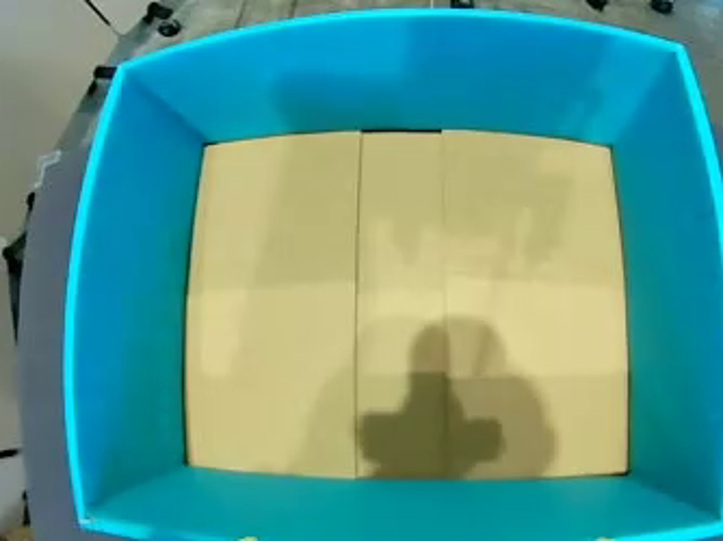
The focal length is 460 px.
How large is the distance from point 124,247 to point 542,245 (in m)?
0.305

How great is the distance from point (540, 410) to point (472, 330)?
79 millimetres

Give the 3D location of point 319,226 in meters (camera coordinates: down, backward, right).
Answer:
(-0.036, -0.364, -0.034)

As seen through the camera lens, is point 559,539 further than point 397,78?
No

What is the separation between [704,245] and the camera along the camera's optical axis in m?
0.207

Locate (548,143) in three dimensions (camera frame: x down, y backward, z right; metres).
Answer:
(-0.113, -0.356, 0.151)

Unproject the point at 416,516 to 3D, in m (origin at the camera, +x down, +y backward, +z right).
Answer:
(0.135, -0.227, 0.028)

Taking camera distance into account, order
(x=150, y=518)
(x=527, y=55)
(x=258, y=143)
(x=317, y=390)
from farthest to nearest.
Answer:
(x=258, y=143) > (x=317, y=390) > (x=527, y=55) > (x=150, y=518)

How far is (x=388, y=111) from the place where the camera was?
350 millimetres

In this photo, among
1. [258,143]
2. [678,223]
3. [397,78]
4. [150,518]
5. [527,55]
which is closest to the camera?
[150,518]

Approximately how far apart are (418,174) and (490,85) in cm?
9.4

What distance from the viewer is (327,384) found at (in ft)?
1.101

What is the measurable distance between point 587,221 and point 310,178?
0.226 meters

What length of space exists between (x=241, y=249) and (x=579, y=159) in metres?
0.288

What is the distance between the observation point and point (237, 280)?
0.365m

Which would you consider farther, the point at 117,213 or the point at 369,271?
the point at 369,271

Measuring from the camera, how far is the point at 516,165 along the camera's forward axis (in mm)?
354

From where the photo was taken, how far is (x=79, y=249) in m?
0.241

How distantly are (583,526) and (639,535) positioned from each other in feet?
0.104

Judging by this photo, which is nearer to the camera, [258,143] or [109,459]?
[109,459]

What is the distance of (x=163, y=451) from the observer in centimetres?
30.8

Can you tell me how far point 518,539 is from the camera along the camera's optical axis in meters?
0.180

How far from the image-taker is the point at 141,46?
1.522m
